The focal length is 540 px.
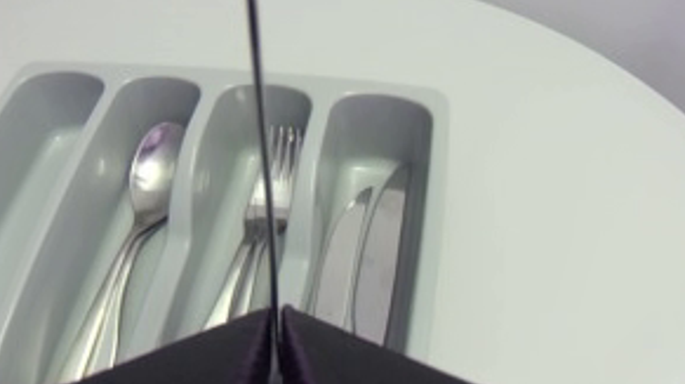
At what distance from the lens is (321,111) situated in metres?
0.283

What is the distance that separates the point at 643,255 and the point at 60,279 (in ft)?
1.118

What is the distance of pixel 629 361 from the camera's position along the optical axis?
0.254 m

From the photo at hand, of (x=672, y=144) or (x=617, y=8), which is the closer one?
(x=672, y=144)

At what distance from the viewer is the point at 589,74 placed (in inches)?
15.07

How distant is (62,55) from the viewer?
41.5 cm

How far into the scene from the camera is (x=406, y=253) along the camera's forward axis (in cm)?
28.3

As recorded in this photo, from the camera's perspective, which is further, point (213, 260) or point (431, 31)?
point (431, 31)

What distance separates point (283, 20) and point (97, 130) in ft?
0.657

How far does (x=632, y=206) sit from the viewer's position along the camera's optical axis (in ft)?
1.021

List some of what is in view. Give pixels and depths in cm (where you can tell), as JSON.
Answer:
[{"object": "knife", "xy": [262, 147]}, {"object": "spoon", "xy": [149, 168], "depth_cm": 30.4}]

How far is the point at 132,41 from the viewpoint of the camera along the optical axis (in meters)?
0.419

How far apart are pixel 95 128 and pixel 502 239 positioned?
0.798 ft

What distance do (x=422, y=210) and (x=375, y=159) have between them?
0.260 feet

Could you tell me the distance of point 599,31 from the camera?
49.2cm

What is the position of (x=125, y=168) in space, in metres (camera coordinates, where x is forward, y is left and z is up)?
(0.316, 0.135, 0.015)

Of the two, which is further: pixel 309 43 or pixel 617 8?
pixel 617 8

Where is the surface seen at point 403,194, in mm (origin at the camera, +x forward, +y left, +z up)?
(314, -36, -1)
